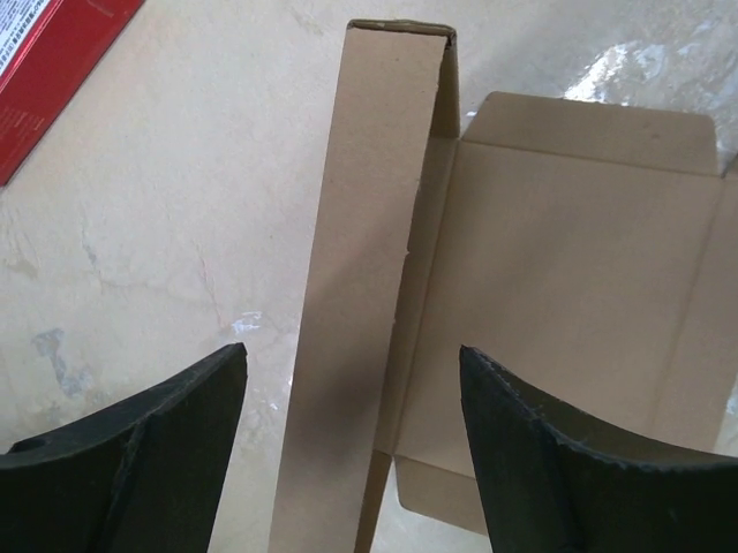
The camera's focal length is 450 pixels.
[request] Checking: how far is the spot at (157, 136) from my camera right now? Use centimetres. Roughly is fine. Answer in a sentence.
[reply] The range from the camera to the spot at (157, 136) is 30 cm.
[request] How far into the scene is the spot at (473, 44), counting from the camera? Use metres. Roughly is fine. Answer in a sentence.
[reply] From where the picture was taken, the spot at (473, 44) is about 0.24 m away.
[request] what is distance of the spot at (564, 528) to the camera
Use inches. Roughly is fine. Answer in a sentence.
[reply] The spot at (564, 528) lies at roughly 3 in from the camera.
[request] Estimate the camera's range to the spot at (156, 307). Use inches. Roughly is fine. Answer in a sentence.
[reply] The spot at (156, 307) sits 12 in from the camera.
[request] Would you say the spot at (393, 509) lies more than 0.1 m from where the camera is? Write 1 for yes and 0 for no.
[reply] 1
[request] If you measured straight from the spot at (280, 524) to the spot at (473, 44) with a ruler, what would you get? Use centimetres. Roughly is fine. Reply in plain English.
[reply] Straight-line distance, the spot at (280, 524) to the spot at (473, 44): 25 cm.
